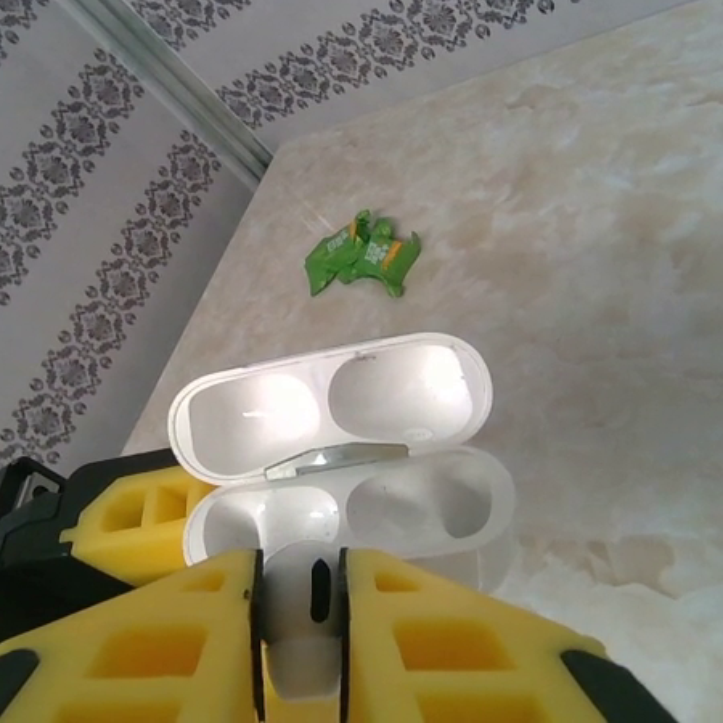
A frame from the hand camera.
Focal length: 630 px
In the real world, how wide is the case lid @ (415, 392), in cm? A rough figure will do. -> 2 centimeters.
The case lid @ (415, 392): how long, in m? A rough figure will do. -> 0.06 meters.
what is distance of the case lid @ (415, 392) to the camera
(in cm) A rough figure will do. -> 12 centimeters.
